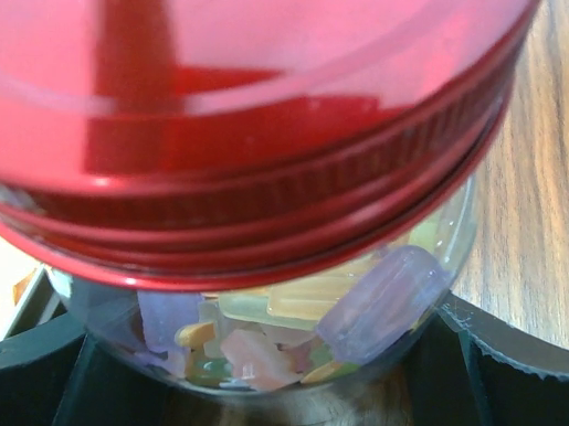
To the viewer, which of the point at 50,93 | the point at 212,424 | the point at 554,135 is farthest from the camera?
the point at 554,135

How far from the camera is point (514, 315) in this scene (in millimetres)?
146

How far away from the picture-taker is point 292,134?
4.4 cm

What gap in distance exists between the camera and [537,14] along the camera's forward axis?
0.23 m

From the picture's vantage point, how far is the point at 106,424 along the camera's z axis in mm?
92

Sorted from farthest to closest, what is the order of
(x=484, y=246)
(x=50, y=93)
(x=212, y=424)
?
(x=484, y=246), (x=212, y=424), (x=50, y=93)

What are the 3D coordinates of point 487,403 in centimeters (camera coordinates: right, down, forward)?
(3.5, 3.3, 7.2)

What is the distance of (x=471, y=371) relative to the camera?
79 millimetres

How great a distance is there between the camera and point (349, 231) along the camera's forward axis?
54 millimetres

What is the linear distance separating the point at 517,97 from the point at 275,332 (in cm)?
18.4

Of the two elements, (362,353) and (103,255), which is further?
(362,353)

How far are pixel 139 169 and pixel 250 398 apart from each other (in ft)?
0.19

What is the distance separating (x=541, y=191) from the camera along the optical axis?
170 millimetres

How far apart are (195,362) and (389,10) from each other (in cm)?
6.5

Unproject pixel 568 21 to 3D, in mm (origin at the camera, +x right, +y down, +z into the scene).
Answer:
(157, -106, 222)

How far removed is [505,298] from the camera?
0.490 feet

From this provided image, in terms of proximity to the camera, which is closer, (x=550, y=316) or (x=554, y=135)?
(x=550, y=316)

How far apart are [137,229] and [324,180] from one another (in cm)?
2.1

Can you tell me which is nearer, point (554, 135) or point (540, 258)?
point (540, 258)

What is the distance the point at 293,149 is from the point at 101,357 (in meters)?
0.07

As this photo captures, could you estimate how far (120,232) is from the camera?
4.9cm

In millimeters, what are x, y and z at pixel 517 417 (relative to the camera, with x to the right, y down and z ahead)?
(35, 30, 62)

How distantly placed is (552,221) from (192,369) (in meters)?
0.15
